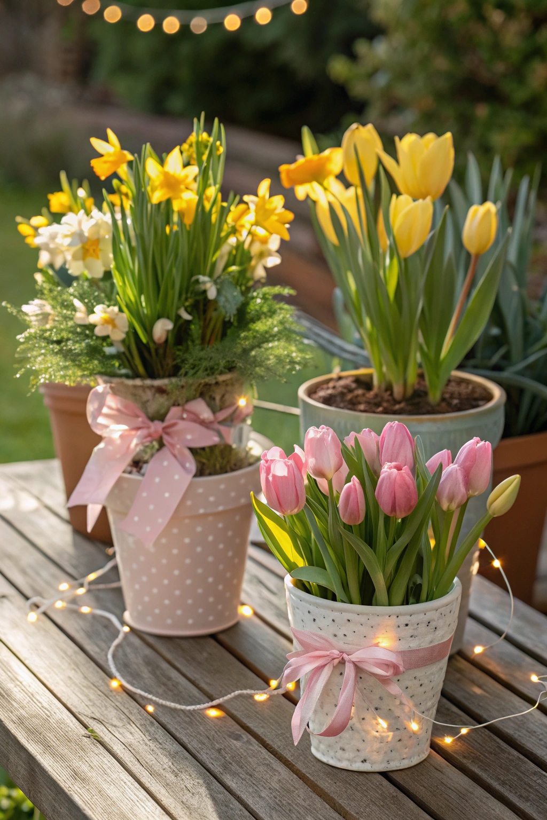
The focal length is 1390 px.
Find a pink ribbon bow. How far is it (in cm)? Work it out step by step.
Pixel: (161, 466)
Edge pixels: (69, 506), (251, 406)
Apparent span = sqrt((251 - 69)^2 + (506 - 406)^2) = 208 px
Real span: about 17.4 cm
Depth = focal length * real span / apparent span = 1390 * 17.4 / 208 = 116.3 cm
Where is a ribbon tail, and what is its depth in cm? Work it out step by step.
Pixel: (158, 495)
Edge pixels: (137, 537), (188, 451)
Apparent span = sqrt((188 - 137)^2 + (537 - 451)^2) = 100 px
Real span: about 8.3 cm
Depth = focal length * real span / apparent span = 1390 * 8.3 / 100 = 115.4 cm
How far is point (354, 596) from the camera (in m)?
1.00
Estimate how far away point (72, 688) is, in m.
1.11
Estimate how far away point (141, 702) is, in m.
1.10
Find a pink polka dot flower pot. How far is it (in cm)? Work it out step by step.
Pixel: (186, 555)
Edge pixels: (150, 632), (255, 434)
Apparent span = sqrt((255 - 150)^2 + (632 - 434)^2) = 224 px
Real span: about 19.3 cm
Depth = focal length * real span / apparent span = 1390 * 19.3 / 224 = 119.8 cm
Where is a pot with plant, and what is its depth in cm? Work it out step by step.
Pixel: (403, 293)
Edge pixels: (370, 125), (456, 645)
Apparent span = sqrt((456 - 370)^2 + (645 - 125)^2) = 527 px
Real span: about 45.4 cm
Depth = focal length * real span / apparent span = 1390 * 45.4 / 527 = 119.7 cm
